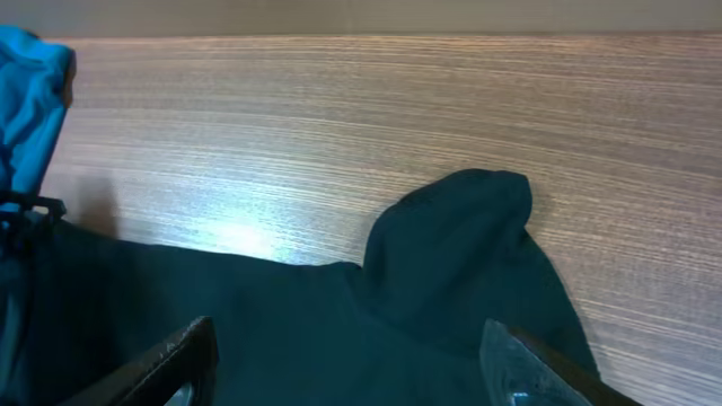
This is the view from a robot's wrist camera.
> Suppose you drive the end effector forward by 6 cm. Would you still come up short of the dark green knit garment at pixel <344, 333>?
Yes.
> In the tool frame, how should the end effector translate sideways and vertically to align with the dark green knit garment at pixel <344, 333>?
1.0 cm left and 12.5 cm down.
